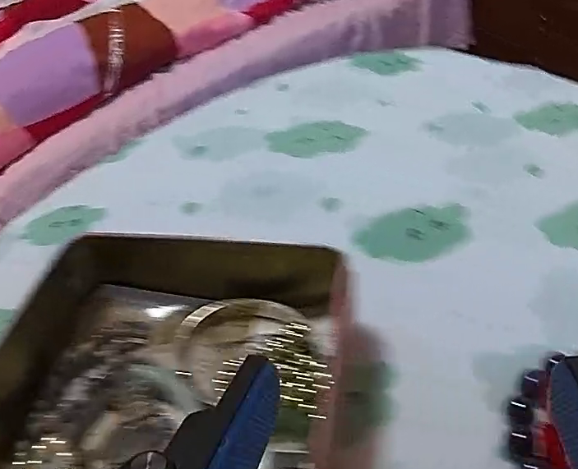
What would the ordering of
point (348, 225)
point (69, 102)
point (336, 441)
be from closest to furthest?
1. point (336, 441)
2. point (348, 225)
3. point (69, 102)

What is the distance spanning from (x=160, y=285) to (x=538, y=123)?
0.284m

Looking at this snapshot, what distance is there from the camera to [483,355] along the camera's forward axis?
210 millimetres

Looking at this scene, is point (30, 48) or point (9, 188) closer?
point (9, 188)

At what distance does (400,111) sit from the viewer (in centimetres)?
37.3

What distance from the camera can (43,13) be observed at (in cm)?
98.1

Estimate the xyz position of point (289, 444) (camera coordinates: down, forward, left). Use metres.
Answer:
(0.083, 0.191, 0.003)

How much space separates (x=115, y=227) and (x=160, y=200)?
1.43 inches

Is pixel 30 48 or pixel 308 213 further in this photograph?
pixel 30 48

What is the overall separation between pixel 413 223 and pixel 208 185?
0.461 ft

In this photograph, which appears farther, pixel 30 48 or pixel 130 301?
pixel 30 48

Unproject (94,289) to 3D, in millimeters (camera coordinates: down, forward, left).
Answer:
(30, 267, 110)

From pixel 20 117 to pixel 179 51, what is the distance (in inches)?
13.69

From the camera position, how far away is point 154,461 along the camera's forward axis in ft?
0.262

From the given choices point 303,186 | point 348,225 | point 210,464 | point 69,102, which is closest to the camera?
point 210,464

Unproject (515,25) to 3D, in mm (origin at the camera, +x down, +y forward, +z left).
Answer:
(-672, 1386, -688)

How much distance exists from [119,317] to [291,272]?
101 mm

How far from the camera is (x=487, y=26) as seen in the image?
1457 mm

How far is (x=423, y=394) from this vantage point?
0.662 feet

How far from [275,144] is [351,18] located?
0.921 m

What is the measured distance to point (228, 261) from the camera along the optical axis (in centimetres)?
23.4

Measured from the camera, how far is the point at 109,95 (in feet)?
2.832

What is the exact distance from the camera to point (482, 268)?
0.815ft
